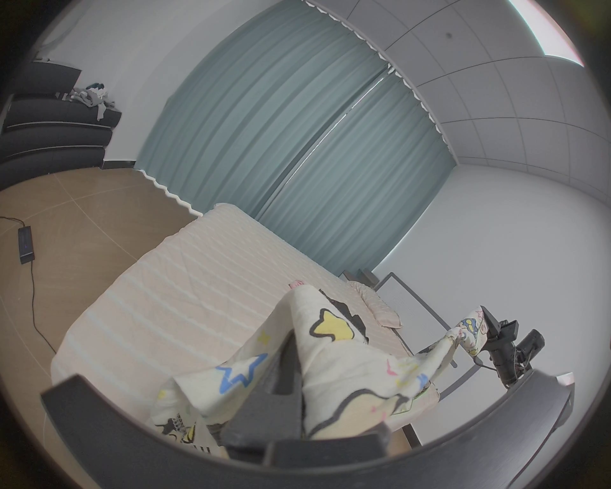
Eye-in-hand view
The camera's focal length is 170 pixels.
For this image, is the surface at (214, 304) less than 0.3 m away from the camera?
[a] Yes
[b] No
[b]
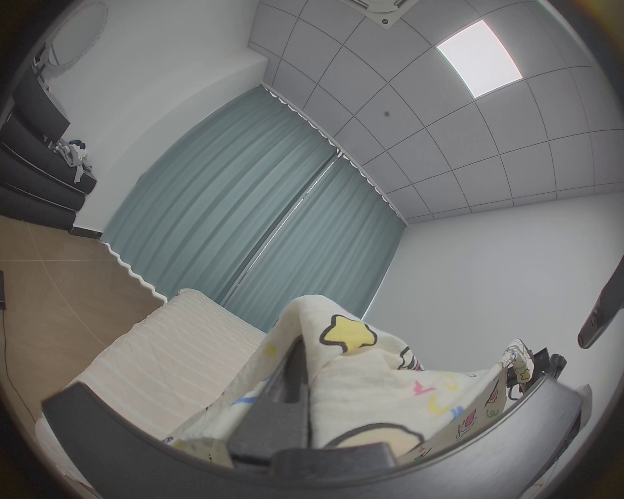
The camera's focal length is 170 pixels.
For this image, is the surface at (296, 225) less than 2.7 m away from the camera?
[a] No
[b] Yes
[b]
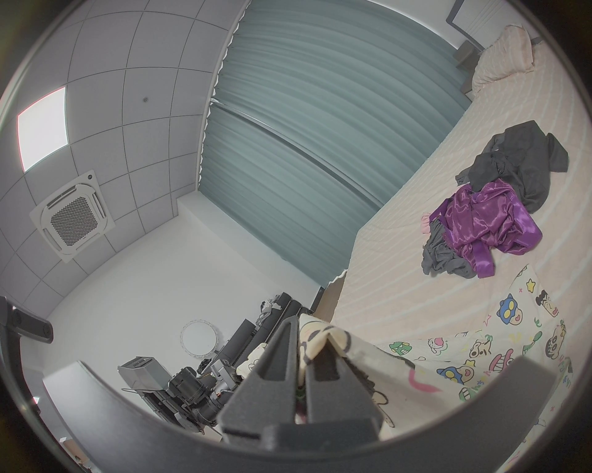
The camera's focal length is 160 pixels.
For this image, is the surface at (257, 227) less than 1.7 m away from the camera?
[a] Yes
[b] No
[b]
